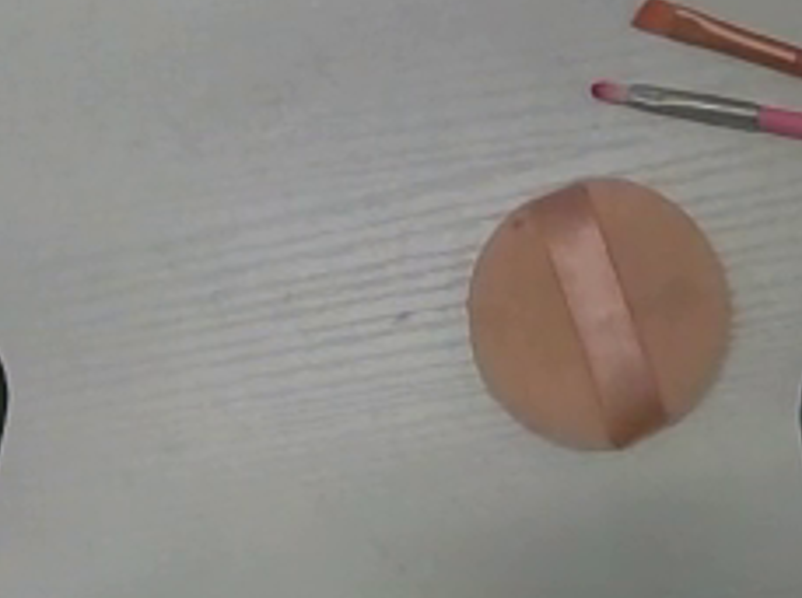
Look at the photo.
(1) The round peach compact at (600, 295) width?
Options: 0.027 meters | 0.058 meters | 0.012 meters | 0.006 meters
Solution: 0.058 meters
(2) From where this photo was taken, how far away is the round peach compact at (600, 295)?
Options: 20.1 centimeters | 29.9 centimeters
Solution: 29.9 centimeters
